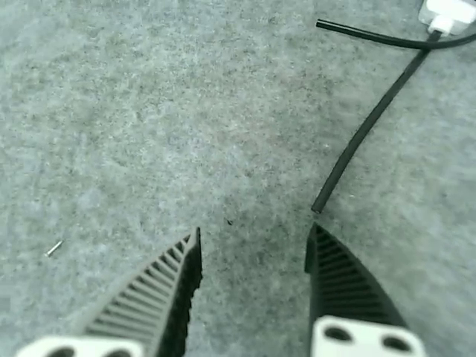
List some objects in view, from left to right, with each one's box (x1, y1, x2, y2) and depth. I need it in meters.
1. white plastic connector: [310, 316, 426, 357]; 0.075 m
2. black cable: [312, 31, 441, 213]; 0.182 m
3. white plastic connector: [419, 0, 476, 36]; 0.192 m

